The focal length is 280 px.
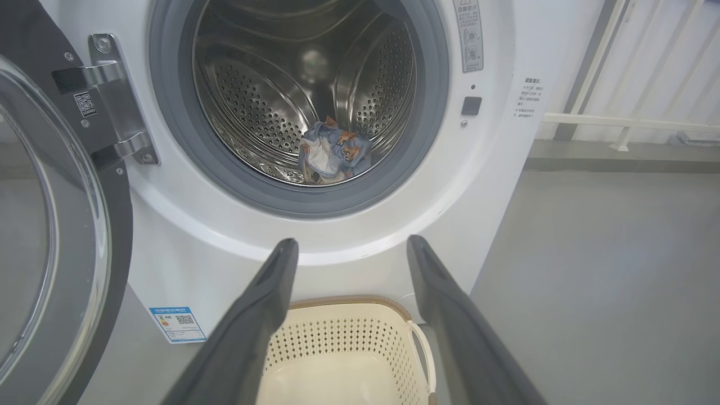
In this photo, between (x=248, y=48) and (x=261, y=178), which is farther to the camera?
(x=248, y=48)

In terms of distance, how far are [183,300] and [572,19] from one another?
2.088 feet

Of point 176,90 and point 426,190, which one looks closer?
point 176,90

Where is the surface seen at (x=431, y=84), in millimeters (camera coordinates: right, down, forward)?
(80, -129, 308)

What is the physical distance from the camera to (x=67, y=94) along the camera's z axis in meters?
0.211

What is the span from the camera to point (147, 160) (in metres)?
0.312

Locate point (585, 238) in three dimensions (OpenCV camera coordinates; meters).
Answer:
(0.711, 0.129, 0.849)

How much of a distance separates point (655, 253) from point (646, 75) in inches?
31.55

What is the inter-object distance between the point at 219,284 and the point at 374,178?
29.1 cm

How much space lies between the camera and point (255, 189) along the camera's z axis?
14.31 inches

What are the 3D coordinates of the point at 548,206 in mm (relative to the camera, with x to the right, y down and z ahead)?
(697, 33, 1004)

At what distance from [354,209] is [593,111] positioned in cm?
134.6

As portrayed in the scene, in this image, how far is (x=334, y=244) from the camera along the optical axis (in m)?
0.425

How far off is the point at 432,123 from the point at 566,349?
0.545 metres

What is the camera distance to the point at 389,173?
370 millimetres

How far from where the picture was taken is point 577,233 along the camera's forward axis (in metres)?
0.874

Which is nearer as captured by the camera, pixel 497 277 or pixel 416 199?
pixel 416 199

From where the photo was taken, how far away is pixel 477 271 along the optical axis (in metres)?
0.473

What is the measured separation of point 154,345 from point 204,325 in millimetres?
151

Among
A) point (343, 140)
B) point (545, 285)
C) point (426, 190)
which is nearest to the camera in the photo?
point (426, 190)

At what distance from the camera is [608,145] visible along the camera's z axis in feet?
4.059

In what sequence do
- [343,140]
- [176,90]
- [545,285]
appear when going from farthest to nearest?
[545,285] > [343,140] > [176,90]

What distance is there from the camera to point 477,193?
0.381 meters
